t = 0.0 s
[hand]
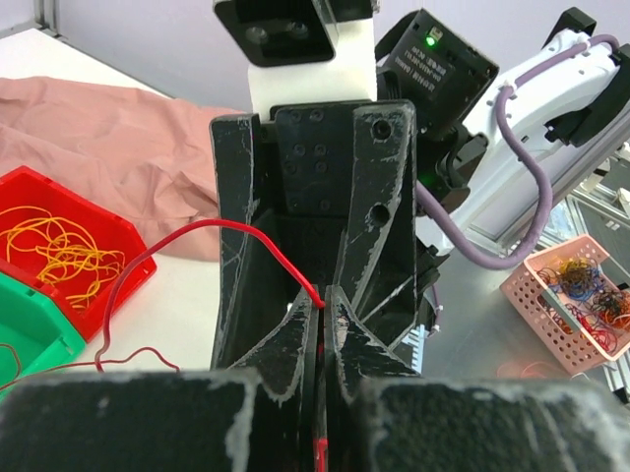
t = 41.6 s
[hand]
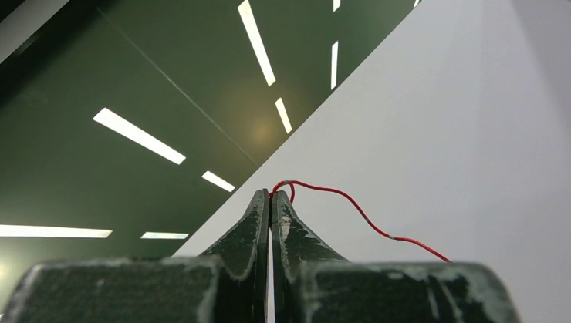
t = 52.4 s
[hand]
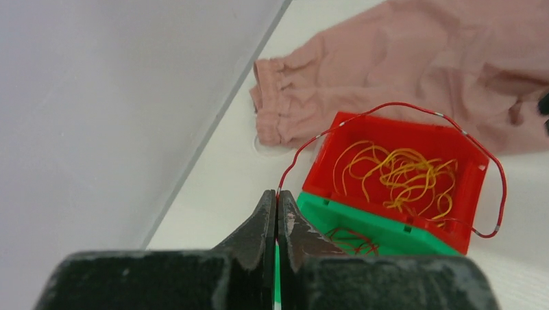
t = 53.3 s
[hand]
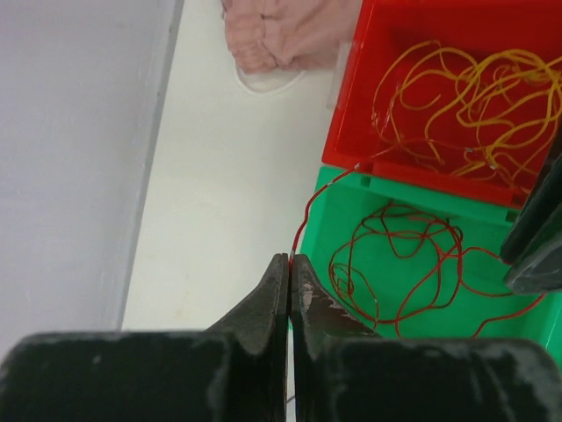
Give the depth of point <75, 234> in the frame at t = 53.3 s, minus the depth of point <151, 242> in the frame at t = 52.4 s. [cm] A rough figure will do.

-7 cm

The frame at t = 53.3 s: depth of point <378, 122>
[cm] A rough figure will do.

Around 30 cm

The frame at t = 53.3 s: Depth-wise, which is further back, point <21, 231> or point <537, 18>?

Point <21, 231>

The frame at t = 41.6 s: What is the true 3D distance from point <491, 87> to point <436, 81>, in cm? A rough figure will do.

Around 12 cm

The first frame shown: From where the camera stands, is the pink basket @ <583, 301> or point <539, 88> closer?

Point <539, 88>

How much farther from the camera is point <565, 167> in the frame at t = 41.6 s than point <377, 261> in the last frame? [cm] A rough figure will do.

41 cm

